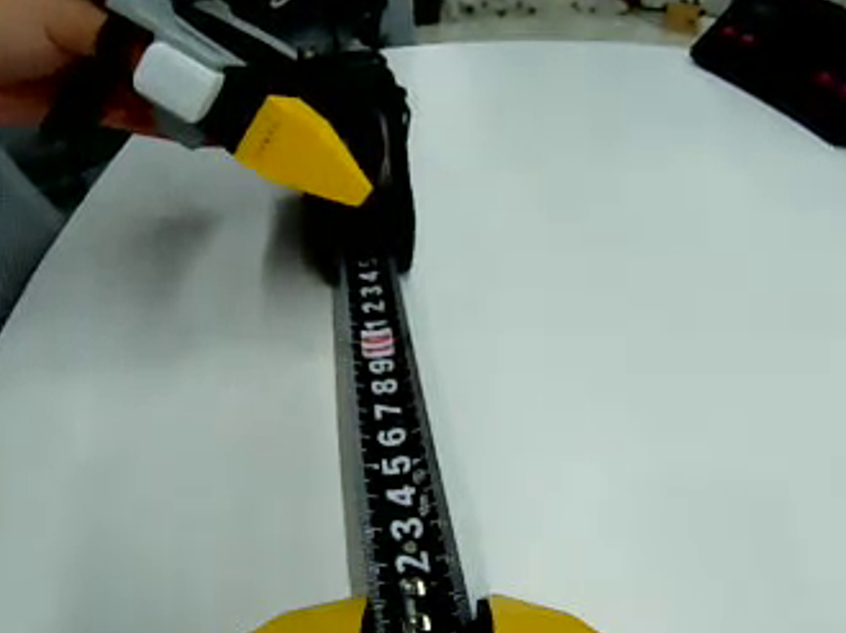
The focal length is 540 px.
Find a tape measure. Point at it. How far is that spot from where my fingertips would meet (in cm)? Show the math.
Where the fingertips would meet: at (441, 577), depth ~ 12.5 cm
Tape measure: at (396, 485), depth ~ 14.4 cm
Forward = object depth - fingertip depth = 14.4 - 12.5 = 1.9 cm
Right of the fingertips ~ -1.2 cm
Down from the fingertips ~ -1.9 cm
Distance = sqrt(forward**2 + right**2 + down**2) = sqrt(1.9**2 + (-1.2)**2 + (-1.9)**2) = 2.9 cm
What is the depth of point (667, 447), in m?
0.157
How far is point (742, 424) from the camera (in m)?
0.160
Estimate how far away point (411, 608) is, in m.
0.110
